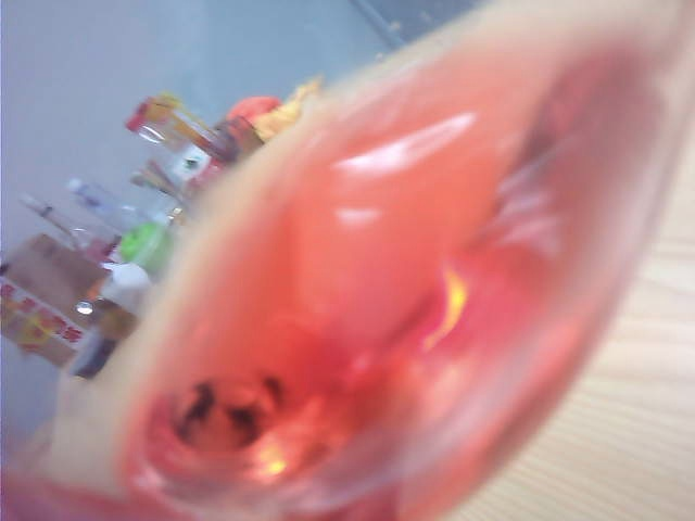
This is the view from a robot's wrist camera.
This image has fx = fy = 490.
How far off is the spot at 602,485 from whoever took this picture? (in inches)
7.2
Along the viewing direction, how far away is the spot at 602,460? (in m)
0.188
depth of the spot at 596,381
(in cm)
21.0
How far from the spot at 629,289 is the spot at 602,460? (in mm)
81
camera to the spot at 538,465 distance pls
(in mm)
205
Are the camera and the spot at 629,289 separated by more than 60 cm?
No.
